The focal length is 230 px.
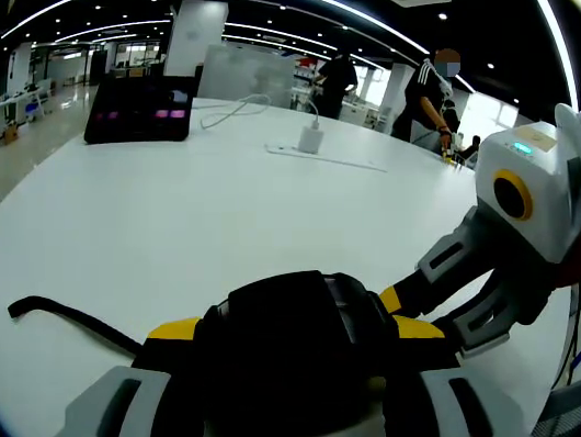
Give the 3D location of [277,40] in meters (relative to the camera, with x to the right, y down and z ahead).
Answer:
(-0.410, -4.731, 4.852)

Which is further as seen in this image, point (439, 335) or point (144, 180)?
point (144, 180)

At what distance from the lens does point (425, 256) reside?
141mm

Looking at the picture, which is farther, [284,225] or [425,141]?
[425,141]

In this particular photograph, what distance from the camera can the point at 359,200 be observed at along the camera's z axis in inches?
14.13

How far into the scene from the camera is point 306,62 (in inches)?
196.27

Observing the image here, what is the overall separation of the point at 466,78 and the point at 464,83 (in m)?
0.323

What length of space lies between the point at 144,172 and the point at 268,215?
191mm

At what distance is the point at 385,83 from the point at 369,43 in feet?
3.916

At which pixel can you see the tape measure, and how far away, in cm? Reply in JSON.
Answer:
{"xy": [287, 360], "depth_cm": 6.5}

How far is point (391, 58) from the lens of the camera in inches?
182.95

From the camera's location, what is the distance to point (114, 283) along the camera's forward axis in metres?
0.139

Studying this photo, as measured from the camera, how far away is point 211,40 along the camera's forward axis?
3.365 m

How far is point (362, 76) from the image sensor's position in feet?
16.851

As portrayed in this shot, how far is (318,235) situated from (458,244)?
0.155 m

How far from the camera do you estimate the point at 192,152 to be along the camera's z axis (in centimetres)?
36.4

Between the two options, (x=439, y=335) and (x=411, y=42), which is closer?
(x=439, y=335)

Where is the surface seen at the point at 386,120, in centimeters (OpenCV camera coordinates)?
(233.4, -241.7, 499.7)
